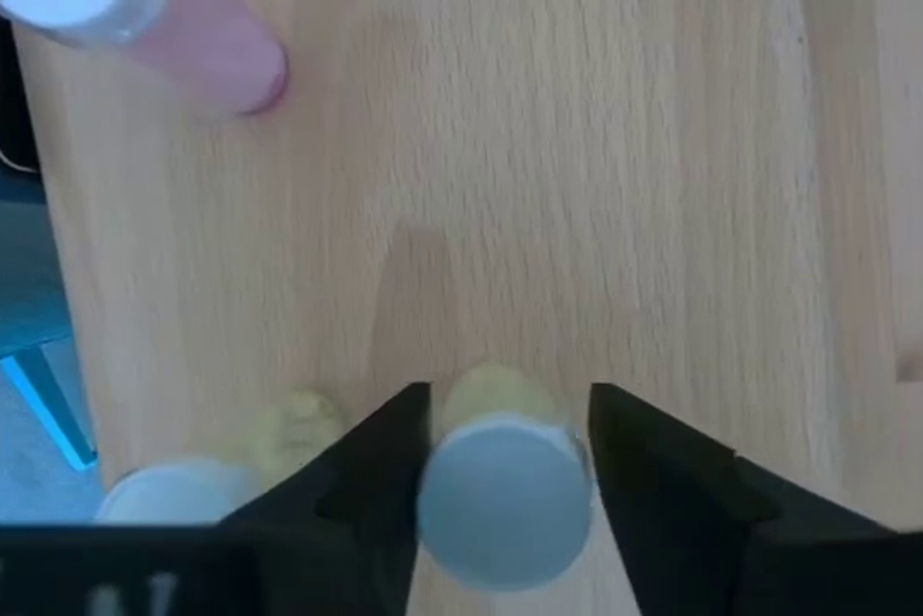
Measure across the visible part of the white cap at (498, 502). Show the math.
Actual size ~ 2.4 cm
Edges: (417, 502), (588, 502)
Size in pixels = 588 - 417 = 171 px
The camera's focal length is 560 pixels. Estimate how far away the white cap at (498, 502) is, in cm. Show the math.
Distance from the camera = focal length * actual size / size in pixels = 560 * 2.4 / 171 = 7.9 cm
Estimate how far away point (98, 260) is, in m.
0.148
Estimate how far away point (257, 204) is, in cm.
14.4
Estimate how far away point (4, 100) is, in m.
0.140
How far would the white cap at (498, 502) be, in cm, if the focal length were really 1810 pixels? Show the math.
Distance from the camera = focal length * actual size / size in pixels = 1810 * 2.4 / 171 = 25.4 cm
